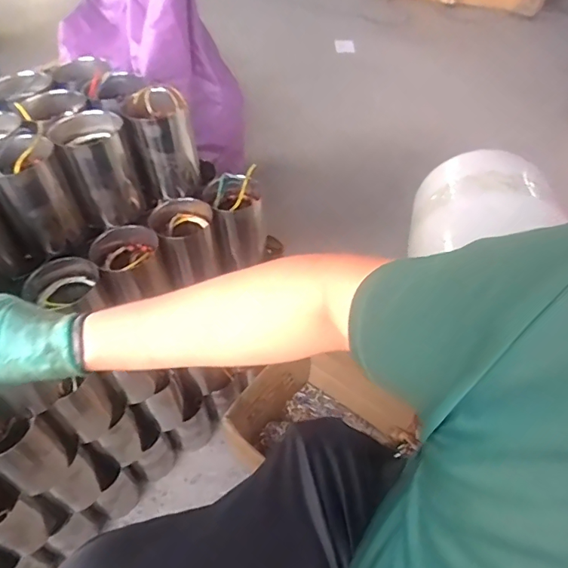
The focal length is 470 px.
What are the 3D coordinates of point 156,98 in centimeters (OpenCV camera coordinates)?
(-18.5, -26.9, 68.2)

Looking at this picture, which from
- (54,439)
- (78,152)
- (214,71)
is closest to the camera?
(78,152)

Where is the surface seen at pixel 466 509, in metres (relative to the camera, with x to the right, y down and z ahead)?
(0.089, 0.111, 0.226)

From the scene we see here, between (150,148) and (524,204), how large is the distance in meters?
0.760

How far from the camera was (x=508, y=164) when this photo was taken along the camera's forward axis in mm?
1062

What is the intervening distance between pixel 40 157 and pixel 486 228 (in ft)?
2.988

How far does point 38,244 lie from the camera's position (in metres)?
0.620

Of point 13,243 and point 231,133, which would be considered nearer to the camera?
point 13,243

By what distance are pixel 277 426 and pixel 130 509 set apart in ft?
1.043

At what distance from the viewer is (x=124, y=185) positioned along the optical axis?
659mm

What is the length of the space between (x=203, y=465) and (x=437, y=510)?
788mm

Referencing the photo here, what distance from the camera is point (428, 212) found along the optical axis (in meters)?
1.150

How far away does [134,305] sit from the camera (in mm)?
452

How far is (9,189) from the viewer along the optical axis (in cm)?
56.4

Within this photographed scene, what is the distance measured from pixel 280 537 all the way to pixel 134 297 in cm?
38.1

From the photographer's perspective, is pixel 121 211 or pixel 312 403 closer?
pixel 121 211

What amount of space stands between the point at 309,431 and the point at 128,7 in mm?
999

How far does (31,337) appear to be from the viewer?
401mm

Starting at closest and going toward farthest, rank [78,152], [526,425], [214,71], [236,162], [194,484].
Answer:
[526,425] → [78,152] → [194,484] → [214,71] → [236,162]

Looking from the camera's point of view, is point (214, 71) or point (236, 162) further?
point (236, 162)

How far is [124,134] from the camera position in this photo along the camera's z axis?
626mm

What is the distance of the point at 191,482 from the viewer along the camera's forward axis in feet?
3.049

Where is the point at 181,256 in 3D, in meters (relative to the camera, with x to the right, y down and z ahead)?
(-0.153, -0.042, 0.699)
